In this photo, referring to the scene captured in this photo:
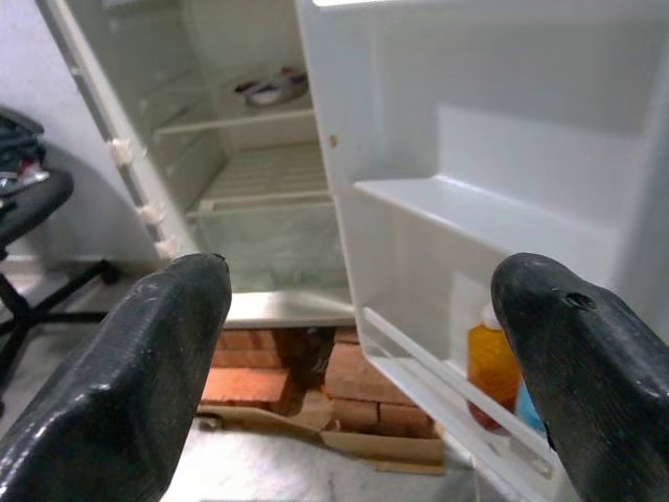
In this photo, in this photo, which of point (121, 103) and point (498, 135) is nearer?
point (498, 135)

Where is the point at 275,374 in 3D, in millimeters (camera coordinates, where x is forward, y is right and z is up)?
(1003, -143, -291)

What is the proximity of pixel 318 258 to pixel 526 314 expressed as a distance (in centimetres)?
83.6

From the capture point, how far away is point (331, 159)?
20.96 inches

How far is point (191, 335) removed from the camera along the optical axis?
78mm

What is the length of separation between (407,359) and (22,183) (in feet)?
3.592

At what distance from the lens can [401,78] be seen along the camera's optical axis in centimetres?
47.5

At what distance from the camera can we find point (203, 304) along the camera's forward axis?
3.33 inches

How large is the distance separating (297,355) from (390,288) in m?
0.485

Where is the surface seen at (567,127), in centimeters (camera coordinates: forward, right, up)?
(34.8, 18.9, 10.1)

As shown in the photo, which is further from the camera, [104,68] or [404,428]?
[404,428]

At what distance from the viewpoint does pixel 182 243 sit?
86.9 centimetres

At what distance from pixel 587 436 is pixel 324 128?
0.479 m

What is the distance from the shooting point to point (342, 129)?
0.516 m

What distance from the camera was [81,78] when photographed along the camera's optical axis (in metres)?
0.652

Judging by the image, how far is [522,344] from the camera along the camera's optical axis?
0.294 ft

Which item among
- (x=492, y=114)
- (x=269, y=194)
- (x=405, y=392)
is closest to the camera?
(x=492, y=114)

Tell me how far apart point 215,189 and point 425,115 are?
0.566m

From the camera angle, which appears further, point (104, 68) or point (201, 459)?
point (201, 459)

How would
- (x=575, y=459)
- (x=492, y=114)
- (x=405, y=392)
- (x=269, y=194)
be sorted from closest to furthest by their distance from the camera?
(x=575, y=459) → (x=492, y=114) → (x=405, y=392) → (x=269, y=194)

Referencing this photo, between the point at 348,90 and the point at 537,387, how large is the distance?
46.3cm

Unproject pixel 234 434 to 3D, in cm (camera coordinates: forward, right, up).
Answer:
(97.0, -23.1, -41.7)

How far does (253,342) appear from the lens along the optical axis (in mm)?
980
